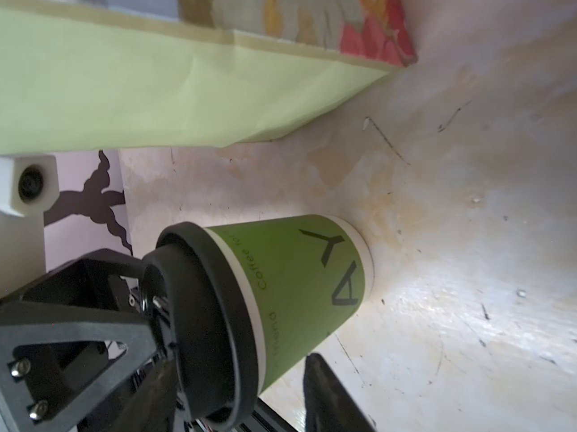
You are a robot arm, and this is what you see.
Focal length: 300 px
Estimate how far from the lens pixel (485,403) is. Measure in metres.
Answer:
It's roughly 0.166 meters from the lens.
Estimate depth: pixel (26,106). Measure in metres.
Answer:
It's 0.078 meters away.
Is pixel (63,116) nearer than 0.05 meters to the camera or not? Write 1 for yes and 0 for no.
Answer:
0
Taking depth into account, what's the distance between pixel (394,118) and pixel (26,106)? Measure in metres.
Answer:
It comes to 0.163 meters.
Work out how far pixel (455,303) is from the camera's viewpoint. Measure in metres.
Answer:
Roughly 0.166 meters.
Is pixel (185,241) nearer to the point the photo was taken from than pixel (23,227)? Write 1 for yes and 0 for no.
Answer:
1
From this vantage point, how far off is pixel (394,118)? Measure in metres.
Answer:
It's about 0.169 meters away.
